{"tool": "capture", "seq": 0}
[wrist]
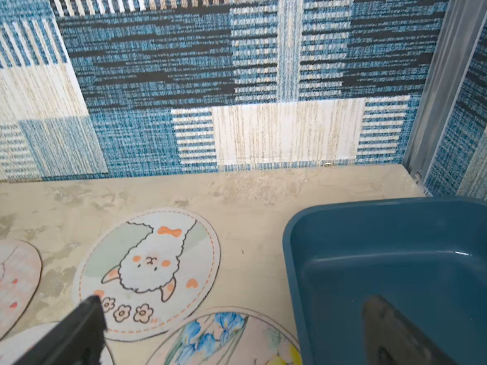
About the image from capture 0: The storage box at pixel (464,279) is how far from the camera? Its depth is about 31.0 centimetres.
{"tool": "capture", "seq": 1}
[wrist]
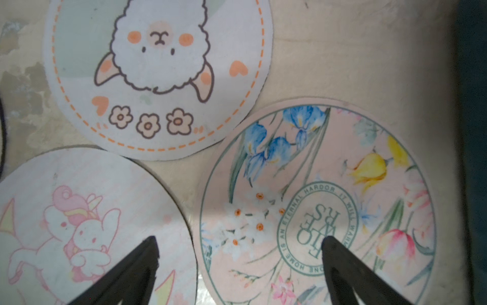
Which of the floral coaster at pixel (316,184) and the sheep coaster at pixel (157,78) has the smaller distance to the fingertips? The nearer one: the floral coaster.
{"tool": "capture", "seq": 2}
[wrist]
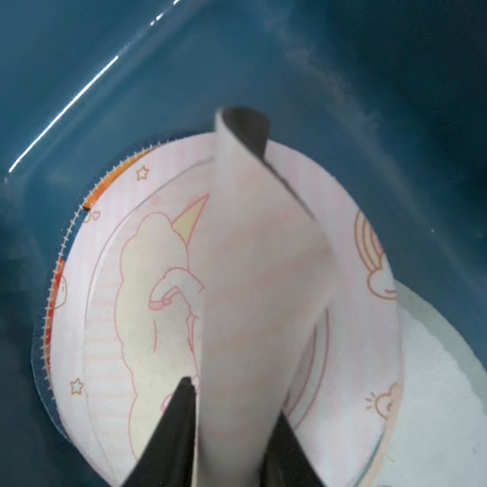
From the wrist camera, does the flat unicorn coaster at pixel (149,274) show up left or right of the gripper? Left!
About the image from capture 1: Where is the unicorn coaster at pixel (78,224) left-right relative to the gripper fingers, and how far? Probably 12.6 centimetres to the left.
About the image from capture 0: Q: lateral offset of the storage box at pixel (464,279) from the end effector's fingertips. My estimate is 25.5 centimetres to the right.
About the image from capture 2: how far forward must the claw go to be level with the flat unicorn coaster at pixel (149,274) Around 5.4 centimetres forward.
